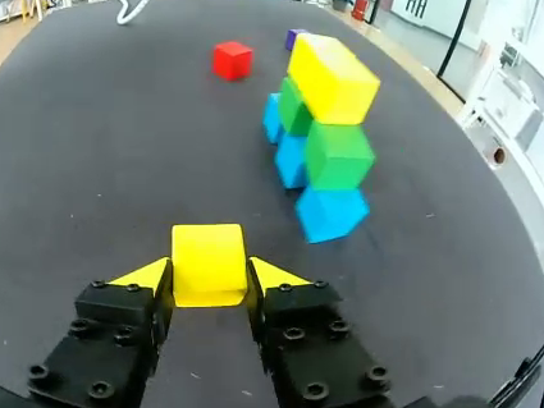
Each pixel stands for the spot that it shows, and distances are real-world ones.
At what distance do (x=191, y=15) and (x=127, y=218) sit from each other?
387mm

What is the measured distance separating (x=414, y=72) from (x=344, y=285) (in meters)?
3.438

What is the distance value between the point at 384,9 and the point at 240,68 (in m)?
4.742

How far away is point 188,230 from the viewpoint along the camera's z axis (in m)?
0.109

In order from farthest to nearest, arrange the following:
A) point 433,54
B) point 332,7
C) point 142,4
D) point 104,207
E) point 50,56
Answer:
point 332,7 > point 433,54 > point 142,4 > point 50,56 > point 104,207

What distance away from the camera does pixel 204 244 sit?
106 millimetres

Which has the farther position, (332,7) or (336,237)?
(332,7)

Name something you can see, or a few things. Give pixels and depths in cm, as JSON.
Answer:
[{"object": "yellow cube", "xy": [209, 261], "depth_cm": 10.3}, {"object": "stacked yellow cubes", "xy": [333, 78], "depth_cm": 12.6}]

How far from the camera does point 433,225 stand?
0.681 ft

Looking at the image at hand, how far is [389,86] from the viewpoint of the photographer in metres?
0.343

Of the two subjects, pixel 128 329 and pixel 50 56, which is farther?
pixel 50 56

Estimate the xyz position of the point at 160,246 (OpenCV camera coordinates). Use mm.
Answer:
(-63, 26, 146)

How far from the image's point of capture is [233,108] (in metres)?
0.230

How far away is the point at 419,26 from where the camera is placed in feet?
9.822

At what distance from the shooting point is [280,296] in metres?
0.081

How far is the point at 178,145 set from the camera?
0.191m

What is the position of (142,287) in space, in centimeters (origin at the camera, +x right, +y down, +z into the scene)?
(-4.0, 2.8, 7.7)

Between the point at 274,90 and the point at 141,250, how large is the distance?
8.05 inches
